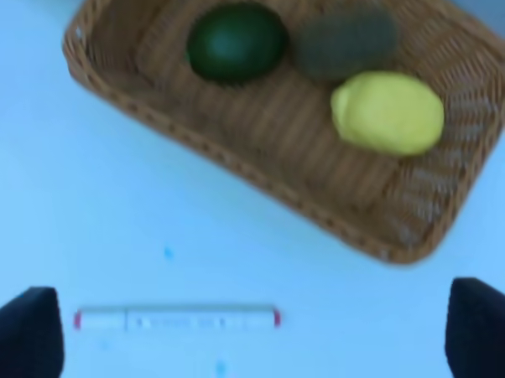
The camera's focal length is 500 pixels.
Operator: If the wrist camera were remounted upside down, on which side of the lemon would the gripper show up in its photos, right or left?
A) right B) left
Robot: A)
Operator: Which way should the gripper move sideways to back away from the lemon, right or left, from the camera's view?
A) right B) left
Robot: B)
